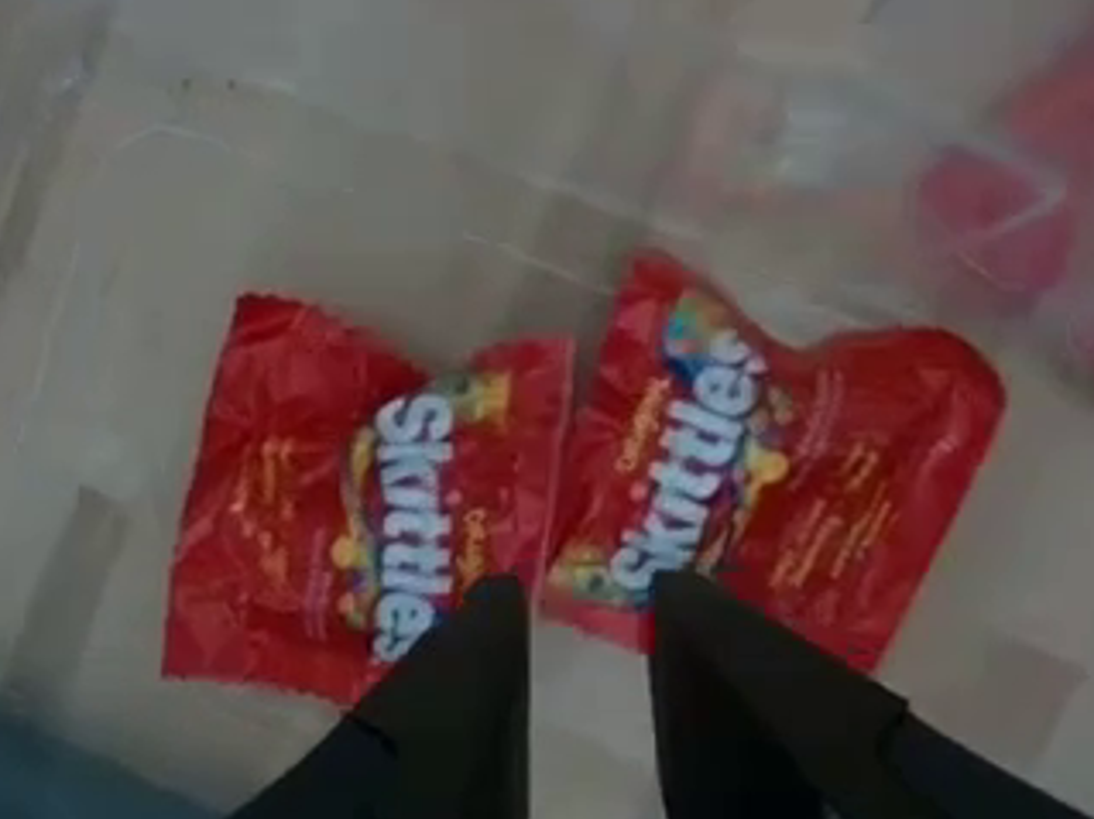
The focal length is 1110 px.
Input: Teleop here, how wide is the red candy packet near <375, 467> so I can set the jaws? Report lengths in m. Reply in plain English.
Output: Side to side, the width of the red candy packet near <375, 467> is about 0.069m.
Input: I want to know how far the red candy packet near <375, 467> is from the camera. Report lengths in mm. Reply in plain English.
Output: The distance between the lens and the red candy packet near <375, 467> is 205mm.
